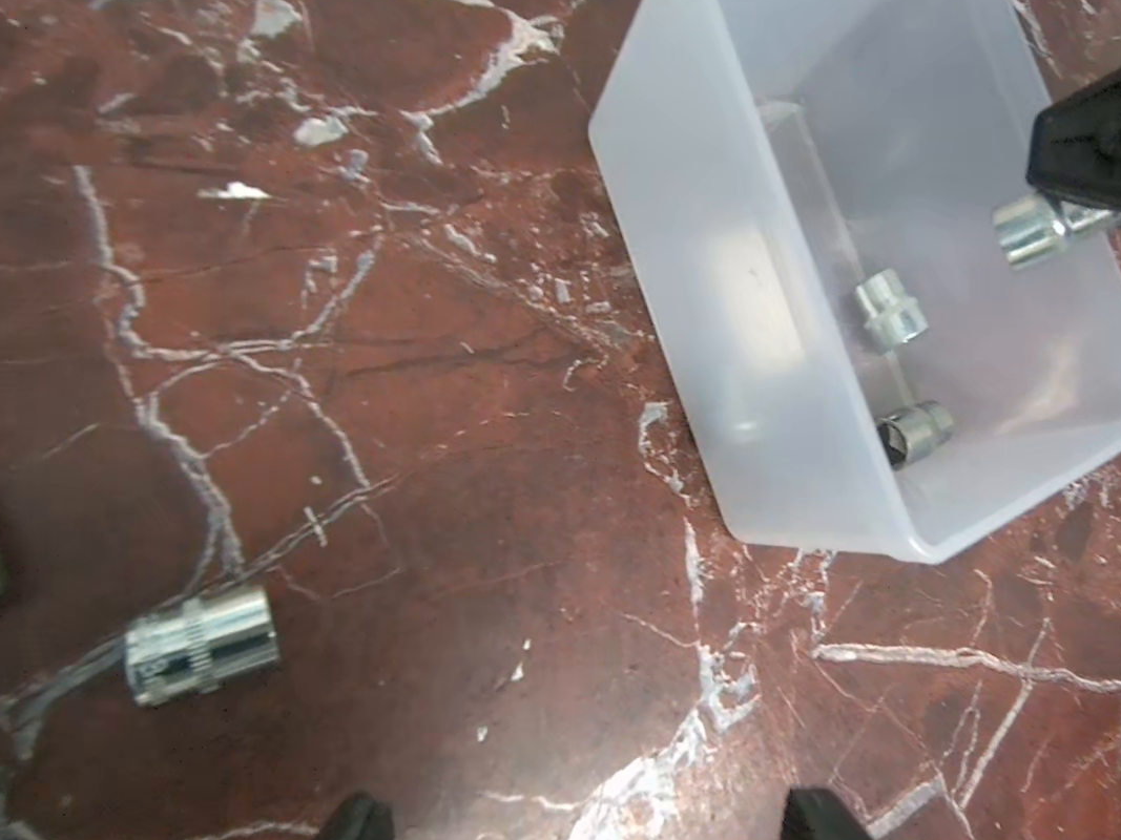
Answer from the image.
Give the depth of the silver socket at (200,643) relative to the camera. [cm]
It's about 13.7 centimetres away.
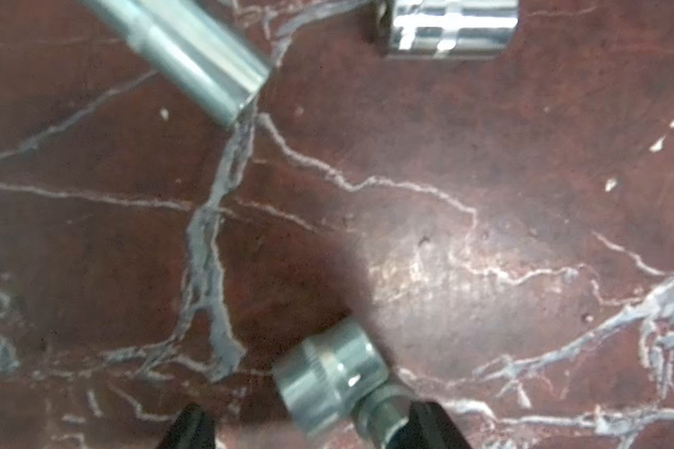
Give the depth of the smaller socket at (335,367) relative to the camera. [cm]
It's about 10.3 centimetres away.
